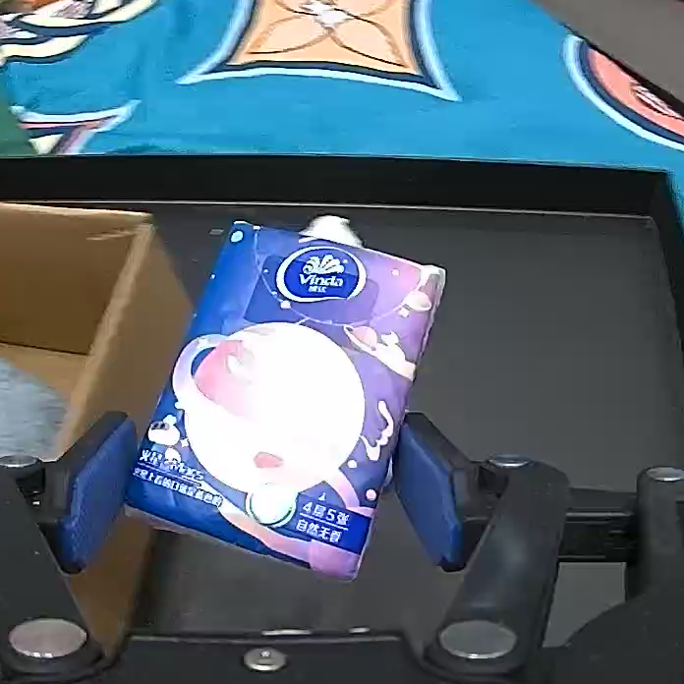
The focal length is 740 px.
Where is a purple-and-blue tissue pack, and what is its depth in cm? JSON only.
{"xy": [268, 443], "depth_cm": 12.1}
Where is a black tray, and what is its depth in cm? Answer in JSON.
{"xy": [568, 350], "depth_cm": 32.5}
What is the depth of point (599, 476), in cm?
28.2
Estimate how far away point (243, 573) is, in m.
0.274
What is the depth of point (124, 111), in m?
0.496
